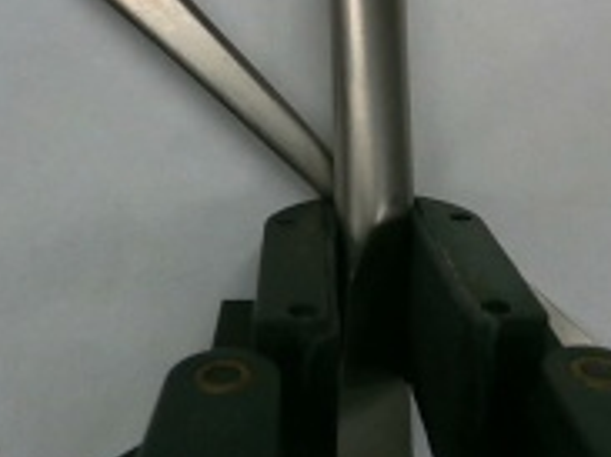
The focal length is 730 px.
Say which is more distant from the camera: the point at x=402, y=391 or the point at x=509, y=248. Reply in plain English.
The point at x=509, y=248 is further.

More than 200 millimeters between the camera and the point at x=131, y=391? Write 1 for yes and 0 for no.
0

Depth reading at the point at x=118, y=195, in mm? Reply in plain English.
About 106 millimeters.

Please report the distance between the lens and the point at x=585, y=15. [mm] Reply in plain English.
I'd estimate 112 millimeters.

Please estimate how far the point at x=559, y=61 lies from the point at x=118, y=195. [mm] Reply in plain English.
The distance is about 70 millimeters.

